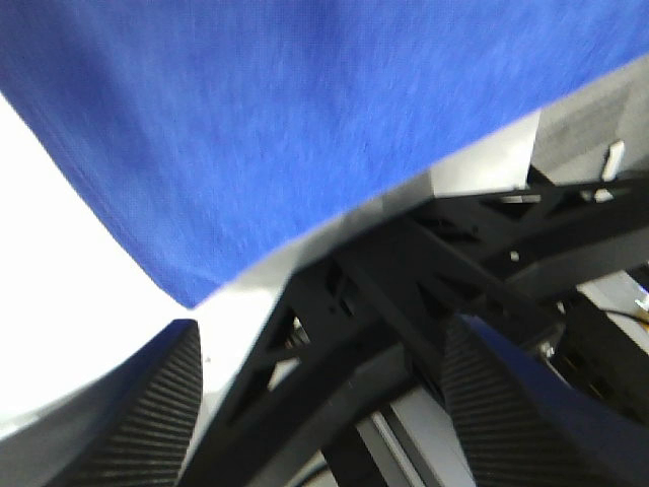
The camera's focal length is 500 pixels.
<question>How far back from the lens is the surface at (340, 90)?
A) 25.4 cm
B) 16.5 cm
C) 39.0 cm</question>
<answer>B</answer>
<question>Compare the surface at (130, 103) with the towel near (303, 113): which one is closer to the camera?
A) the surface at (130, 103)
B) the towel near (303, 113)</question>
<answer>A</answer>
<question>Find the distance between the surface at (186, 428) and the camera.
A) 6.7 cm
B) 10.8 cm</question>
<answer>B</answer>
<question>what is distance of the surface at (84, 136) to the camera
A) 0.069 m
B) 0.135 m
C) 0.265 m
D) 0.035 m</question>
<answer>B</answer>
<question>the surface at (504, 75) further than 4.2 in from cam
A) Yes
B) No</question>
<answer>A</answer>
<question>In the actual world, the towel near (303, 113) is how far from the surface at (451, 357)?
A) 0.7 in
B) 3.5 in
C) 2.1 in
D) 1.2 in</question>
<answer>B</answer>
